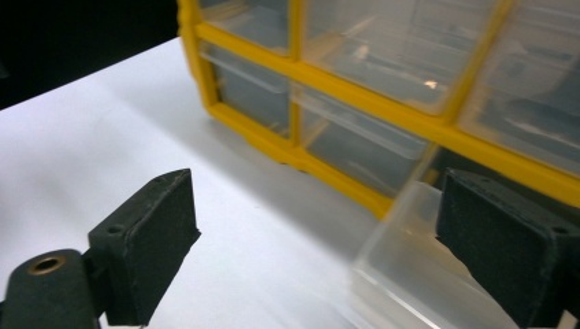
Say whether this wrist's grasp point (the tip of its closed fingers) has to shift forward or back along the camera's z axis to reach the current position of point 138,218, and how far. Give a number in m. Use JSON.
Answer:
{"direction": "back", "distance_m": 0.044}

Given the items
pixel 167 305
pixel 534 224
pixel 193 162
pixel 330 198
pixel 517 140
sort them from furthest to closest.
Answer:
pixel 193 162, pixel 330 198, pixel 167 305, pixel 517 140, pixel 534 224

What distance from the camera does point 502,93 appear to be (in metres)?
0.154

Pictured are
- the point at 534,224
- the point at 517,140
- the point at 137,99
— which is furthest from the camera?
the point at 137,99

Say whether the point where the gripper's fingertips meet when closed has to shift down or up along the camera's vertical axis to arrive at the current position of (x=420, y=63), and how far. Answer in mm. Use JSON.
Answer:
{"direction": "up", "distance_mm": 65}

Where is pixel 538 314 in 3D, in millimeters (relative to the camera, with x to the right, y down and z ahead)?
(56, 34, 66)

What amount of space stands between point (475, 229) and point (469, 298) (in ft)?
0.607

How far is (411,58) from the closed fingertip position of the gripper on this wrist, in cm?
11.3

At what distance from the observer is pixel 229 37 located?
0.266 metres

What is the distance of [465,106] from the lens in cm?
16.9

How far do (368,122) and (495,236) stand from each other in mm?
147

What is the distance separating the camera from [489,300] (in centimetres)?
22.3

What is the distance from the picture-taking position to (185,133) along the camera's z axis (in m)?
0.360

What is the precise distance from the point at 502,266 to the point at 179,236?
8.7cm

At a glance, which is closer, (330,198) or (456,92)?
(456,92)

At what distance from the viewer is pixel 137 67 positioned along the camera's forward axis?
46.2 cm

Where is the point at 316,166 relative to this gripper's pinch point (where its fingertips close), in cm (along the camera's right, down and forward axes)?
(1.8, -0.4, 17.8)

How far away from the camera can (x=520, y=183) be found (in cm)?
17.4

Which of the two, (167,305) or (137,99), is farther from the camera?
(137,99)

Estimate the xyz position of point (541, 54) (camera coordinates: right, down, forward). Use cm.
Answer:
(11.4, -5.0, 13.4)

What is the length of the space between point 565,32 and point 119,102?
0.447 meters

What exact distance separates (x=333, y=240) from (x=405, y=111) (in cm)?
12.7

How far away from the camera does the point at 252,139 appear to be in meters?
0.327

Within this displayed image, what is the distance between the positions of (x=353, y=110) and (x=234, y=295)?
0.554ft

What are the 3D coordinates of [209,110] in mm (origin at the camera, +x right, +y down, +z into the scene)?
(-95, -64, 356)

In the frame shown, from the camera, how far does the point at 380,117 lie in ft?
0.674

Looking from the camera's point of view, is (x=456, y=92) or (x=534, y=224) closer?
(x=534, y=224)
